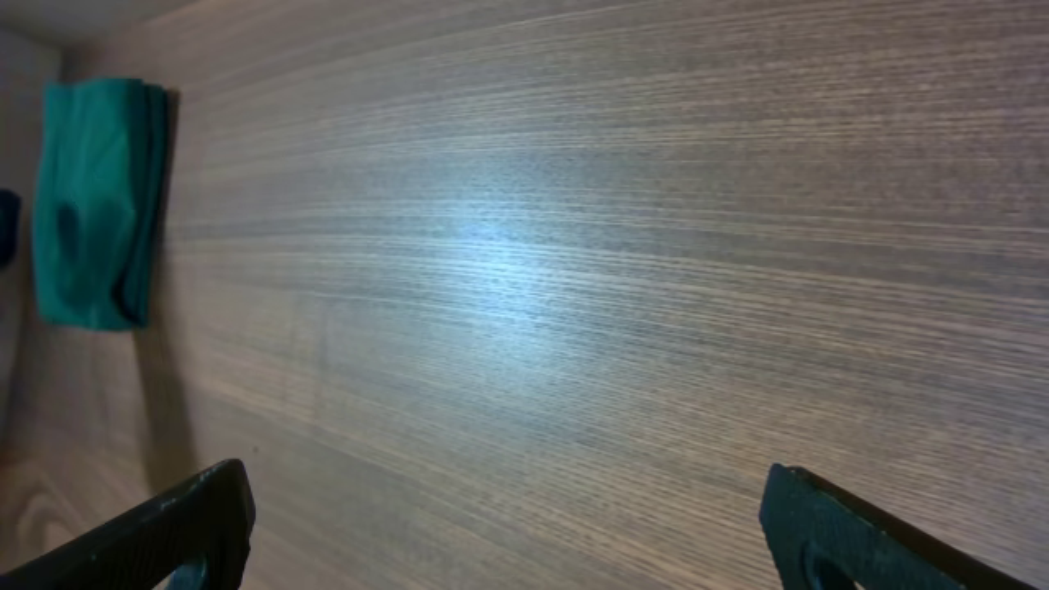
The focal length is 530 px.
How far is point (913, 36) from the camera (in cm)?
21.1
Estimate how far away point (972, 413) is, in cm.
19.1
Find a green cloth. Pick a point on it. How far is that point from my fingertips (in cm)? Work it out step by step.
Where the fingertips would meet: pixel (518, 488), depth: about 9.5 cm
Green cloth: pixel (100, 181), depth: about 52.7 cm
Forward = object depth - fingertip depth = 52.7 - 9.5 = 43.2 cm
Right of the fingertips: about -41.9 cm
Down from the fingertips: about -14.7 cm
Straight-line distance = sqrt(forward^2 + right^2 + down^2) = sqrt(43.2^2 + (-41.9)^2 + (-14.7)^2) = 62.0 cm
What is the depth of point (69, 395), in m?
0.626
